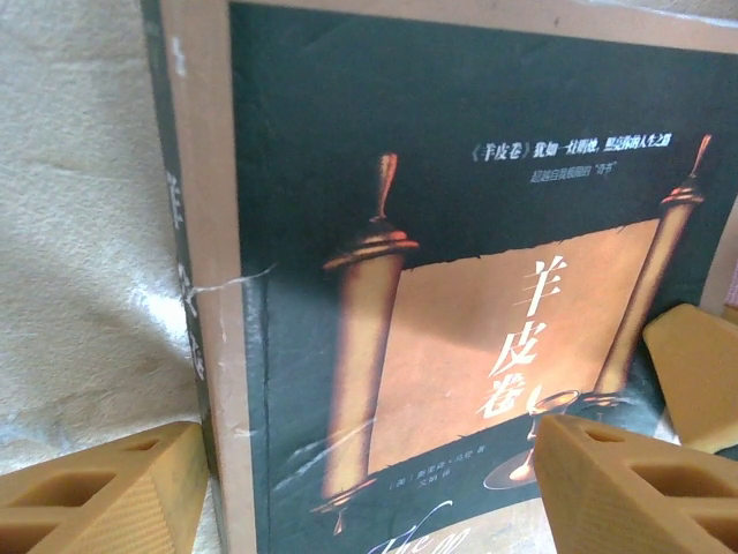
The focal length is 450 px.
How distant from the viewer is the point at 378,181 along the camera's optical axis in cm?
7.3

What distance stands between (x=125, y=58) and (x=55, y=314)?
4.6 centimetres

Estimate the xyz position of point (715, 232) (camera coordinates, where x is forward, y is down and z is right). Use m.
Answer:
(0.126, -0.012, 0.099)

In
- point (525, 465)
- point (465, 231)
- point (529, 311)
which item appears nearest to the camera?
point (465, 231)

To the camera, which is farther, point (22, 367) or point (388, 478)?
point (388, 478)

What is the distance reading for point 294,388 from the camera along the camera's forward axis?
8.4cm

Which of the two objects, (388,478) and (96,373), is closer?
(96,373)

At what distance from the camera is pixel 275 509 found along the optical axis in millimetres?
98

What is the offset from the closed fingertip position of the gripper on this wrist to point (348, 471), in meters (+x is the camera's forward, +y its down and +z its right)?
(0.009, 0.011, -0.004)

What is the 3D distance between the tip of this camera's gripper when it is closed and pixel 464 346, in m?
0.029

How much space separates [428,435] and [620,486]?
5.3 cm

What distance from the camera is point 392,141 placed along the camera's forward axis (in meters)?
0.071

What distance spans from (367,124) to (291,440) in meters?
0.062

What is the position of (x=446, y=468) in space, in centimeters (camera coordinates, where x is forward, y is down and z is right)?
(12.4, 5.4, 2.3)

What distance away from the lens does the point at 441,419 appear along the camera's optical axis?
0.362 ft

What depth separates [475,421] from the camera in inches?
4.66

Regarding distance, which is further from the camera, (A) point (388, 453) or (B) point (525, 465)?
(B) point (525, 465)

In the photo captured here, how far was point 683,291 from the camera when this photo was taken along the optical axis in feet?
0.440

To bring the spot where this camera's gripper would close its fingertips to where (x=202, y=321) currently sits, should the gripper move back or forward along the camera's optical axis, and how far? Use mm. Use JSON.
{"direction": "back", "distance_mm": 22}

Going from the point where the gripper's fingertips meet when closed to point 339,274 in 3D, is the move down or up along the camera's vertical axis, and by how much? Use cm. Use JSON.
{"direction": "up", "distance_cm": 3.4}

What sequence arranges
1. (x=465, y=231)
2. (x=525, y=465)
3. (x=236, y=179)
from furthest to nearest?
(x=525, y=465) > (x=465, y=231) > (x=236, y=179)

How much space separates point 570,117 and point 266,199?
0.059 meters

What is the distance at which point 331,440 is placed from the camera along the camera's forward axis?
3.76 inches

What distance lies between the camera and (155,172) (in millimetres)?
76

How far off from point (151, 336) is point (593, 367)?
4.73 inches

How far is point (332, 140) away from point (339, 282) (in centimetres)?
2.4

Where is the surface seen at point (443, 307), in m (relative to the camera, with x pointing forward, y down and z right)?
(0.092, 0.007, 0.016)
